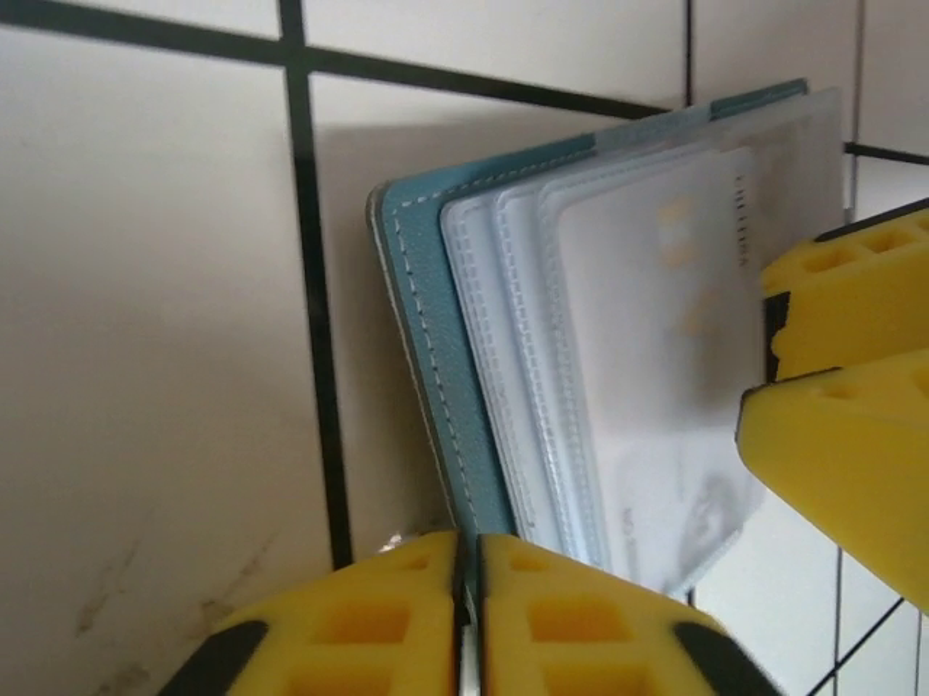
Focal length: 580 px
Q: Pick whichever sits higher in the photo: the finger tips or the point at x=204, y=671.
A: In the photo, the finger tips appear higher than the point at x=204, y=671.
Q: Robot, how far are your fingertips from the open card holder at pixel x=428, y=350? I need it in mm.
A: I estimate 36mm.
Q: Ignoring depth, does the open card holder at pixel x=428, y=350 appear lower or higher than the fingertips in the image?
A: In the image, the open card holder at pixel x=428, y=350 appears higher than the fingertips.
